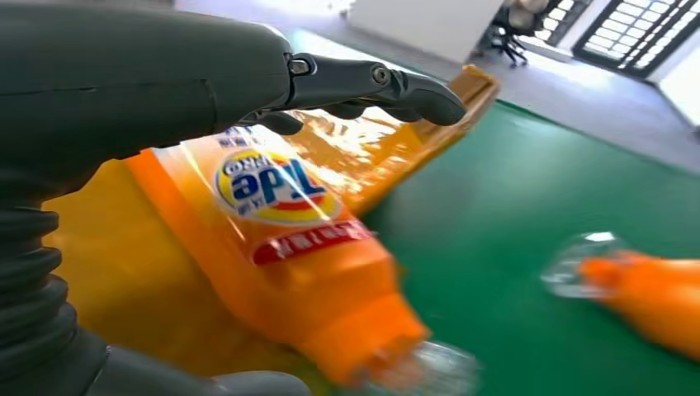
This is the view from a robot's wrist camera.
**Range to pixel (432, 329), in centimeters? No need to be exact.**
27

